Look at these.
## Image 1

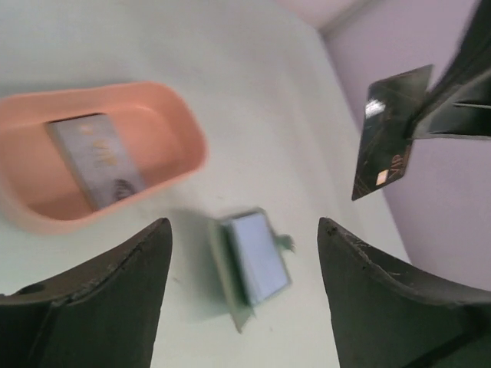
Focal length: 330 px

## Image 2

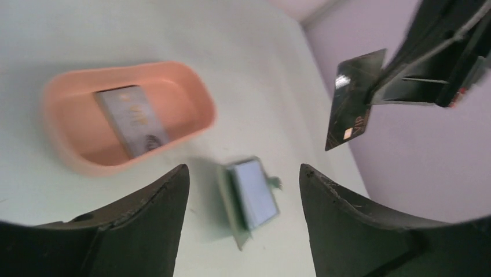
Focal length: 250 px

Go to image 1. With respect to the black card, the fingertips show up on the left side of the frame.
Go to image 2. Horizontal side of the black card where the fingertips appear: left
